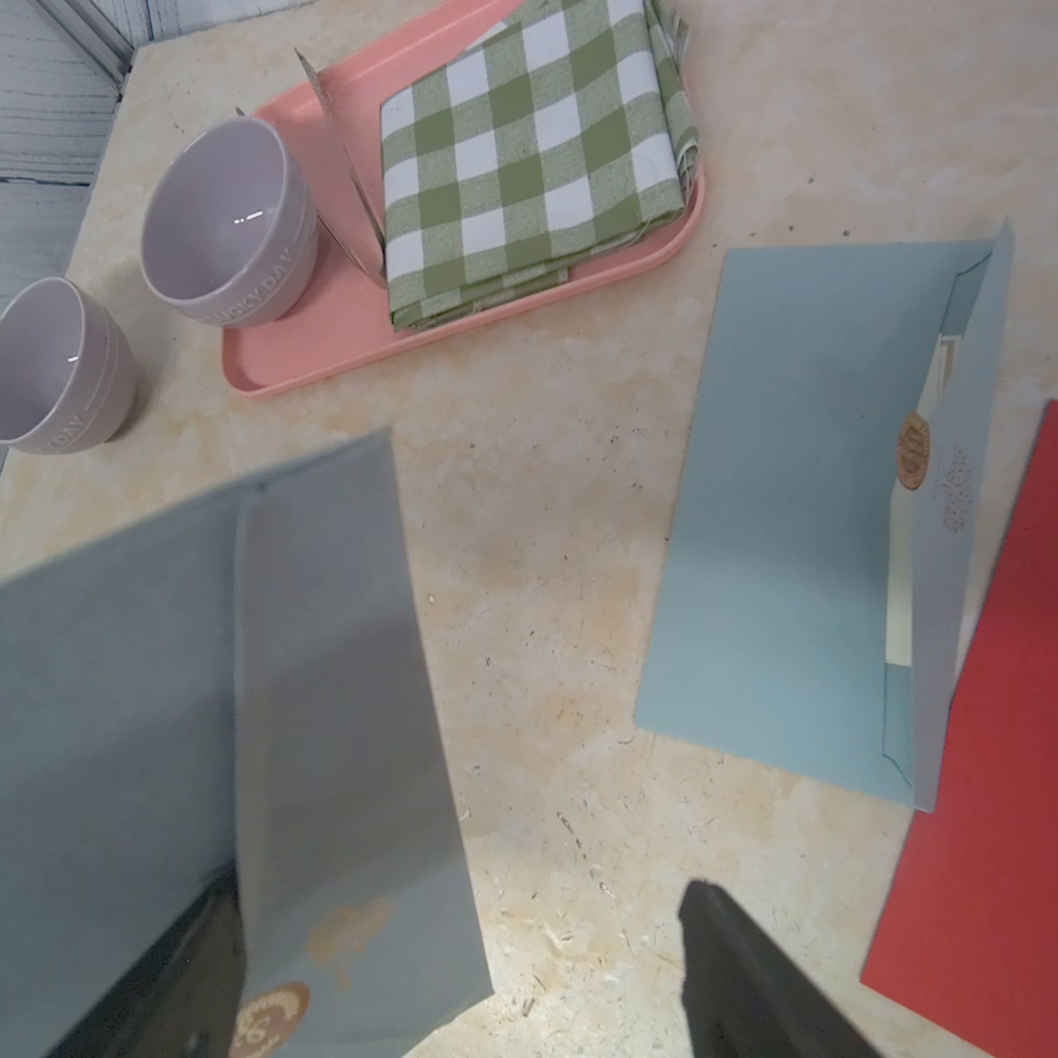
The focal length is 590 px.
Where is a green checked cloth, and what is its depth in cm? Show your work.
Location: (540, 141)
Edge pixels: (383, 172), (696, 144)
Size in the image = sqrt((696 - 383)^2 + (172 - 144)^2) = 314 px
Actual size: about 17.8 cm
Distance = focal length * actual size / size in the image = 590 * 17.8 / 314 = 33.4 cm
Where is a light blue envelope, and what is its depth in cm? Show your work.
Location: (769, 677)
Edge pixels: (783, 767), (872, 246)
Size in the image = sqrt((872 - 783)^2 + (767 - 246)^2) = 529 px
Actual size: about 21.8 cm
Distance = focal length * actual size / size in the image = 590 * 21.8 / 529 = 24.3 cm
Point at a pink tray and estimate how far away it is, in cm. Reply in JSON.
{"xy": [333, 332], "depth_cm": 37.4}
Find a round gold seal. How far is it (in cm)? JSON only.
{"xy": [915, 431], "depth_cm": 20.2}
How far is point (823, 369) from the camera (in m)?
0.26
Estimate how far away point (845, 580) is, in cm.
24.6
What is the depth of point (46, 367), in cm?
42.7
